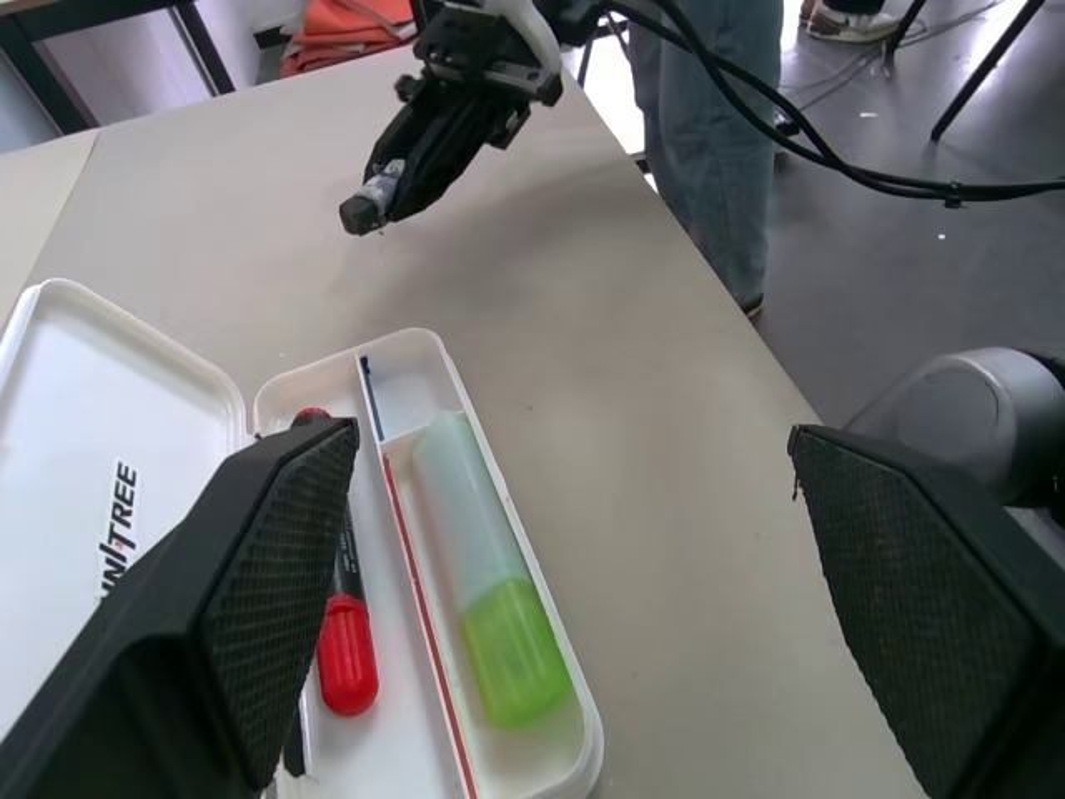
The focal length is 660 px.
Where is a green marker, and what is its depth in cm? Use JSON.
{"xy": [491, 596], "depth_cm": 20.4}
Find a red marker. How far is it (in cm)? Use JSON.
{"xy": [341, 620], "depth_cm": 20.8}
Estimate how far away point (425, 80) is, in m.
0.31
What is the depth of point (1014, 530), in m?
0.07
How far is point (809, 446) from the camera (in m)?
0.10
